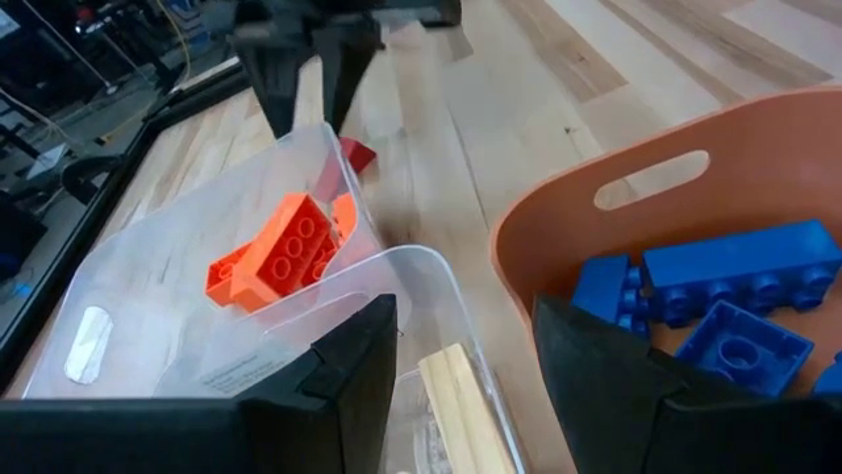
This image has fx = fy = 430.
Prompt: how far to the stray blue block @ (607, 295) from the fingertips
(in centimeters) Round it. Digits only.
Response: 9

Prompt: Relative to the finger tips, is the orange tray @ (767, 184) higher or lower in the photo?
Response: higher

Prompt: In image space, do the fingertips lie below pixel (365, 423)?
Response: no

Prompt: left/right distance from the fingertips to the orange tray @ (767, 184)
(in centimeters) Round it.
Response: right: 13

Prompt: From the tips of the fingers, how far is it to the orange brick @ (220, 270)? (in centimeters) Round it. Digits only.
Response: 26

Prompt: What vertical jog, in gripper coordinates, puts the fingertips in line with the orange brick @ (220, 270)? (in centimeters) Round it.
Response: down: 7

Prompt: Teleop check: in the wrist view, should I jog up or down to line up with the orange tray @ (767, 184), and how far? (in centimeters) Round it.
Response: up: 2

